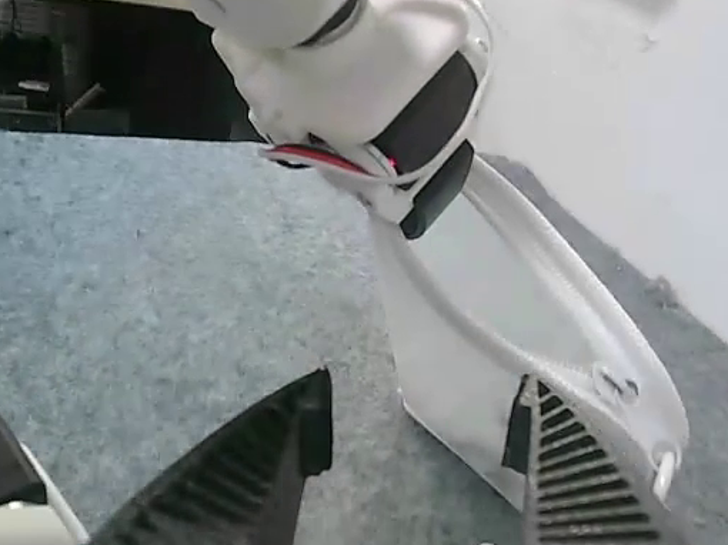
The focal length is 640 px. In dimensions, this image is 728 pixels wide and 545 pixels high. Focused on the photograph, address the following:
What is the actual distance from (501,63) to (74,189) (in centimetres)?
46.4

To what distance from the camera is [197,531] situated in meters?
0.085

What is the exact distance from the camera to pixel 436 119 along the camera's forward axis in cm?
15.3

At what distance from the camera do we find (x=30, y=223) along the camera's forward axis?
1.359 ft

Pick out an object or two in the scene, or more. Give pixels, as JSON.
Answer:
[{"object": "pouch", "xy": [488, 287]}]

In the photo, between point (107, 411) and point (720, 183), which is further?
point (720, 183)

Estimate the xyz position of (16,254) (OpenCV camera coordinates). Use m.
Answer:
(-0.204, -0.011, 0.388)

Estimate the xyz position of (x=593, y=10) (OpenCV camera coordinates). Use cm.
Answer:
(21.1, -24.2, 58.4)

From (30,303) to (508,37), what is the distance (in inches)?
21.43

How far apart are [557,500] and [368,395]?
274mm

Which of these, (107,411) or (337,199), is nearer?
(107,411)

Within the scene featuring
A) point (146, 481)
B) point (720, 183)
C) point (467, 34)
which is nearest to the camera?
point (467, 34)

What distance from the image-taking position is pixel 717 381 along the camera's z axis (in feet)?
1.451

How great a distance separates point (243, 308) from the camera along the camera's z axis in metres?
0.395

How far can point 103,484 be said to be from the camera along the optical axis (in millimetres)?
286

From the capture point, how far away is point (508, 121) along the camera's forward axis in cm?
69.5

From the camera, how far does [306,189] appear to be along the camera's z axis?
20.85 inches

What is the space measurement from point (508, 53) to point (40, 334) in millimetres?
547
